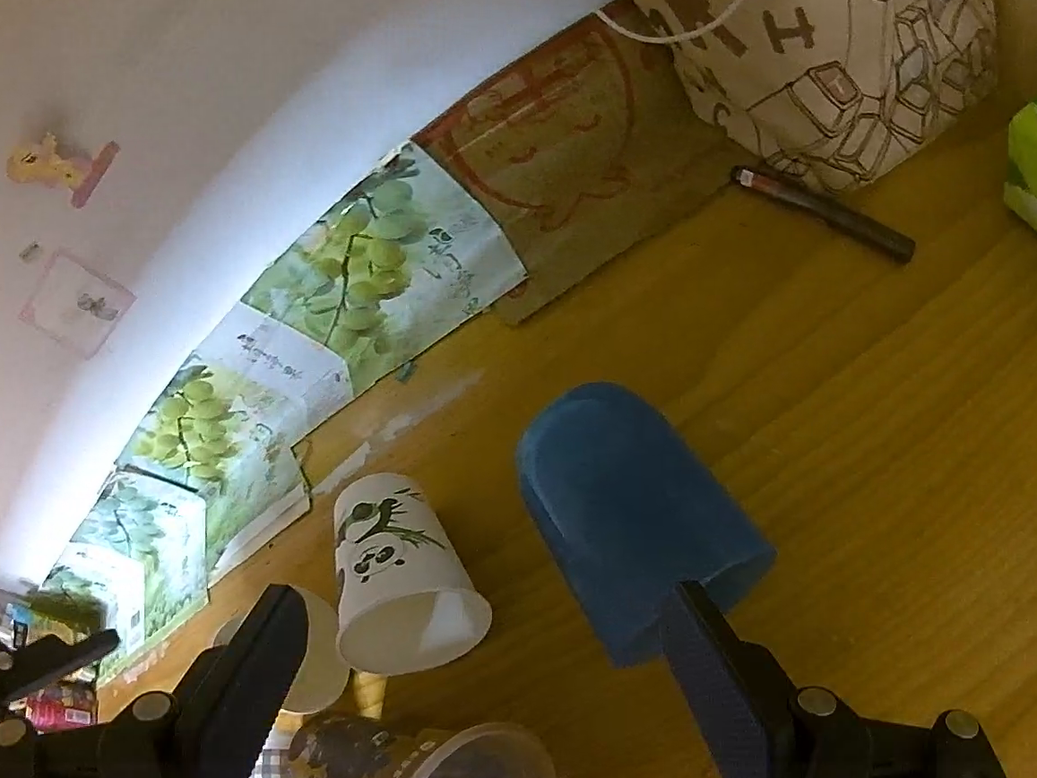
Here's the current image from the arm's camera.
Input: Between the blue cup at pixel 635,518 and the white panda-print cup at pixel 401,571, what's closest to the camera?
Output: The closer one is the blue cup.
Input: Report the longest visible dimension of the white panda-print cup at pixel 401,571.
Output: It's 0.098 m long.
Input: Report the depth value at the black pen at pixel 826,211.
Output: Estimated at 0.221 m.
Input: Give me the direct distance from the blue cup at pixel 635,518 to the white panda-print cup at pixel 401,571.
Output: About 0.102 m apart.
